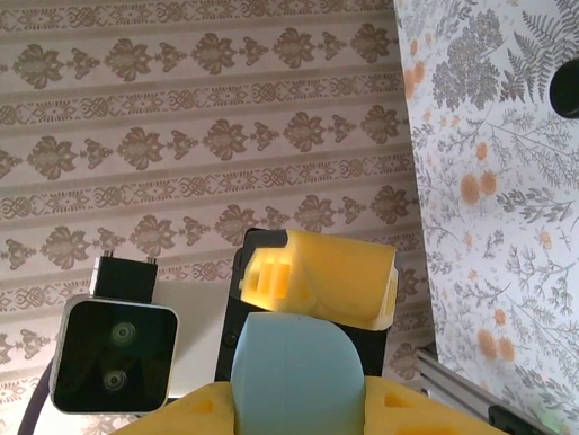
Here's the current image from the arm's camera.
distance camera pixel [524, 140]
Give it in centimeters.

45.6

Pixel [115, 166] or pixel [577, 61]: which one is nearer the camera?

pixel [577, 61]

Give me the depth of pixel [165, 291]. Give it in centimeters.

18.6

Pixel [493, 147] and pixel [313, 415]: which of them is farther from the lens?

pixel [493, 147]

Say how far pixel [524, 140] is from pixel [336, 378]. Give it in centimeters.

45.5

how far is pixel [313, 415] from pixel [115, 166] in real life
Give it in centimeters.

69.7

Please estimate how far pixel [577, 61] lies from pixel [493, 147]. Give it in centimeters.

15.1

